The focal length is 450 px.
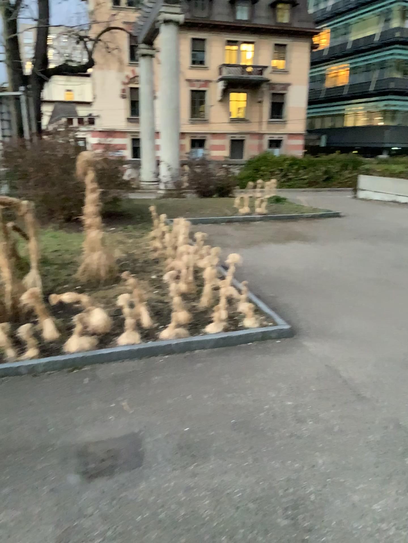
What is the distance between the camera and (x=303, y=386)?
9.35 ft

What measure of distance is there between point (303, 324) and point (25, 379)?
2.20 m

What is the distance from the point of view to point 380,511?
1.86 m

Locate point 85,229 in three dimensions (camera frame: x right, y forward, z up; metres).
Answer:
(-1.20, 4.59, 0.37)

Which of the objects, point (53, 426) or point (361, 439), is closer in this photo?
point (361, 439)

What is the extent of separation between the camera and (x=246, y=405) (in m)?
2.67

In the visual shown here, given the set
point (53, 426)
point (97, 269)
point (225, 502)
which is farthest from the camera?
point (97, 269)

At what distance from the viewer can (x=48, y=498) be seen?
1.97m

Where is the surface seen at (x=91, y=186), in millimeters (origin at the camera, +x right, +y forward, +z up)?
(-1116, 4504, 789)

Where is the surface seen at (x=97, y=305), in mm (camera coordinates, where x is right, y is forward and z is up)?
(-806, 3449, -306)

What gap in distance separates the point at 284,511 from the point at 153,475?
0.62 metres

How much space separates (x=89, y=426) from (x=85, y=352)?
877 millimetres

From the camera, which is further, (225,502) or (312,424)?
(312,424)

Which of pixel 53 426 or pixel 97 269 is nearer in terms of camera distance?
pixel 53 426

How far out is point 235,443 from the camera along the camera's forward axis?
232 centimetres

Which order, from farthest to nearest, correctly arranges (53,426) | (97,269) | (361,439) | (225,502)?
(97,269) > (53,426) > (361,439) > (225,502)

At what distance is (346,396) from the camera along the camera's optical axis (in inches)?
107

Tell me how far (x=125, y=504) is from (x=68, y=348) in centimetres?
165

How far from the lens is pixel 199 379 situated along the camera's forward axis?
2979 millimetres

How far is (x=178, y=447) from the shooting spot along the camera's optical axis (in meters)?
2.31

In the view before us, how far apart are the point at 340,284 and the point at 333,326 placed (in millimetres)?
1135

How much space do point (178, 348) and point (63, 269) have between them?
2161mm

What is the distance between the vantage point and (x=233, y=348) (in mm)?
3430
